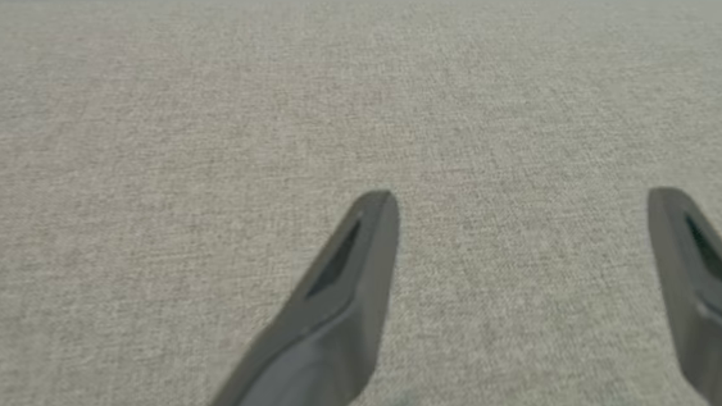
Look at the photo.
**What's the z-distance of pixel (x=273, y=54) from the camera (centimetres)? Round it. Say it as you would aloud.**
twenty-seven centimetres

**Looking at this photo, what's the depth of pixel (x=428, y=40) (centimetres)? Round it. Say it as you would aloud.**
twenty-eight centimetres

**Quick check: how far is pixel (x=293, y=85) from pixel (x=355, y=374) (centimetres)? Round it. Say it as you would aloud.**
eighteen centimetres

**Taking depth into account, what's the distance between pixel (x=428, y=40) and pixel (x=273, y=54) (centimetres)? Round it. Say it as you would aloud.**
six centimetres

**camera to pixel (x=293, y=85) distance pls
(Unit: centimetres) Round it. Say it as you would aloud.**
twenty-five centimetres

